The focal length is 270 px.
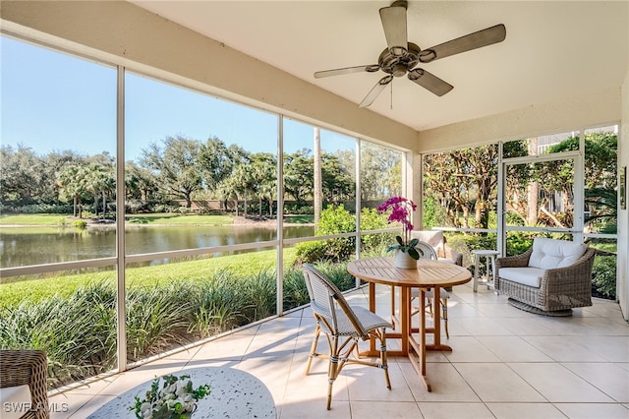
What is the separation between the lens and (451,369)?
223cm

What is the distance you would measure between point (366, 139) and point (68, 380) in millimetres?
4510

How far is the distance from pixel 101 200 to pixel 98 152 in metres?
0.38

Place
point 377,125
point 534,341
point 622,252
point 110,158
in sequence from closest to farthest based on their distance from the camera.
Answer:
1. point 110,158
2. point 534,341
3. point 622,252
4. point 377,125

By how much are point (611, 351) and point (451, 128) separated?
392 centimetres

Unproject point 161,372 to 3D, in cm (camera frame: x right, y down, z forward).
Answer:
(-123, 131, 220)

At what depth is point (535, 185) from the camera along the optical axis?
445 centimetres

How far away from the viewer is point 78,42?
1.90 metres

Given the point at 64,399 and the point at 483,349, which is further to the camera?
the point at 483,349

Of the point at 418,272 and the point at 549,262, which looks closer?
the point at 418,272

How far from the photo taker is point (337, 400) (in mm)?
1870

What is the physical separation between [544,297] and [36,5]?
5.28 metres

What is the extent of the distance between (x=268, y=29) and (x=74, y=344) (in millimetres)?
2975

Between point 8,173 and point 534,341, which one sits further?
point 534,341

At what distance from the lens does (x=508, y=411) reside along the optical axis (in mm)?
1756

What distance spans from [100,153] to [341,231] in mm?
3145

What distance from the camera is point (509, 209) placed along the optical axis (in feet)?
15.3

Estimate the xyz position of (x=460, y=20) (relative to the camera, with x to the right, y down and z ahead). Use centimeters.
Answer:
(119, -155, 224)

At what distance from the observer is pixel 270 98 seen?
3.08 metres

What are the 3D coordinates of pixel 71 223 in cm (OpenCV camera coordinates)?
(-188, 11, 212)

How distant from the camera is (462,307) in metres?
3.66

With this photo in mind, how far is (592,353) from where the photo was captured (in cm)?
244

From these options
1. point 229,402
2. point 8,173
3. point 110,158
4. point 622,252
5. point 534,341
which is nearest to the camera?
point 229,402
